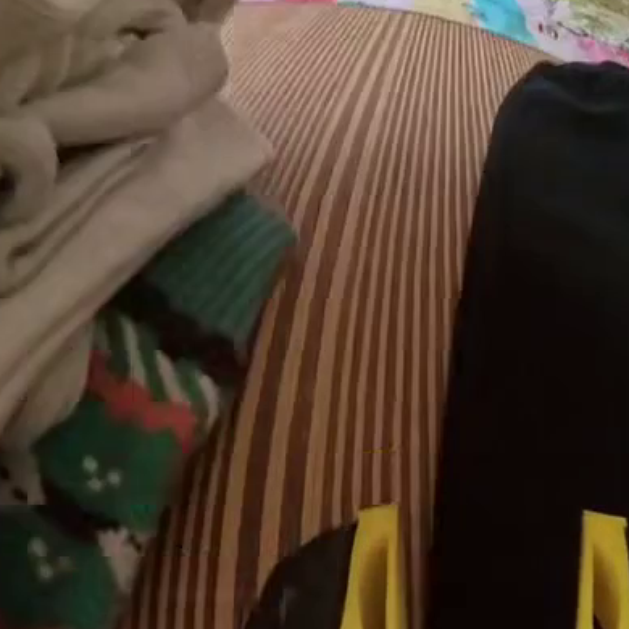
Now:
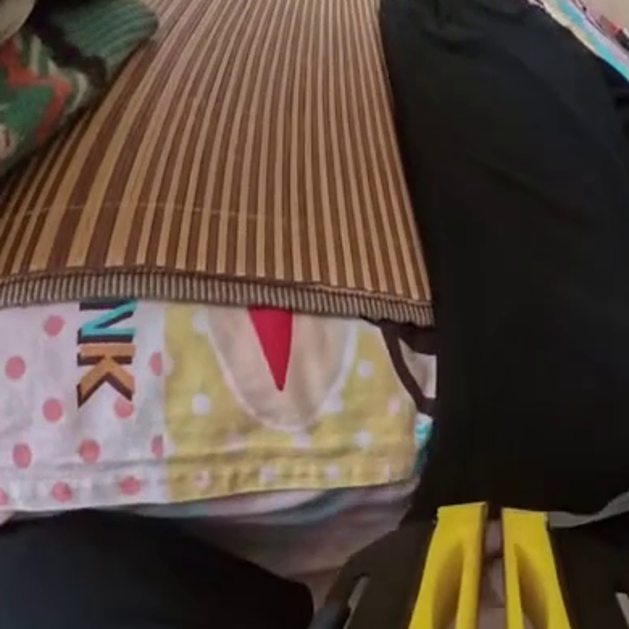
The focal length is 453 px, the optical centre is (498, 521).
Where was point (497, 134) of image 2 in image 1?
out of view
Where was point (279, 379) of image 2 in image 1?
out of view
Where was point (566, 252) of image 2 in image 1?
out of view
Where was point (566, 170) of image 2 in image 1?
out of view
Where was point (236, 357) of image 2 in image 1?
out of view
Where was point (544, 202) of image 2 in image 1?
out of view
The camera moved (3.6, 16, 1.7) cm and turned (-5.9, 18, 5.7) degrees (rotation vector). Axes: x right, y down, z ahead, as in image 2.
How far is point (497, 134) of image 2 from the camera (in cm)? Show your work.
Same point in image 1: out of view, so can't triangulate
Estimated depth ≈ 30.7 cm
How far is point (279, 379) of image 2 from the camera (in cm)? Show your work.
Same point in image 1: out of view, so can't triangulate
Estimated depth ≈ 17.7 cm
